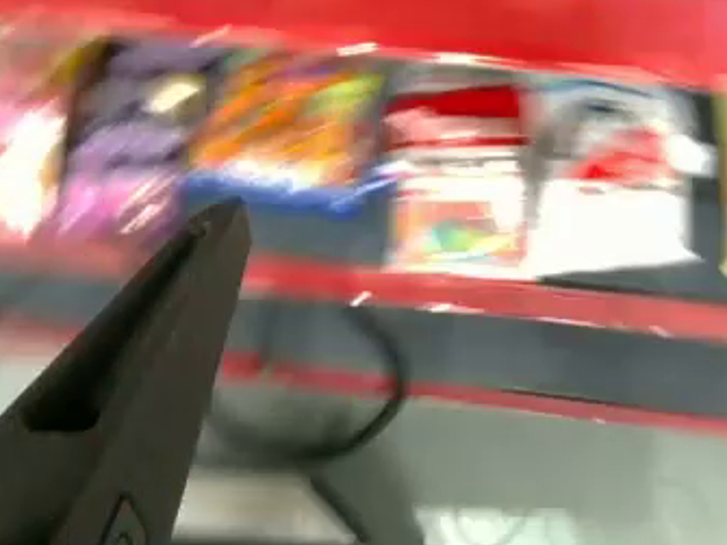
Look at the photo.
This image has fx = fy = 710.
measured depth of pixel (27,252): 27.8 inches
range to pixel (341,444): 43.7 inches
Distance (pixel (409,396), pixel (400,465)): 6.1 inches
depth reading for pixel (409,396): 39.6 inches
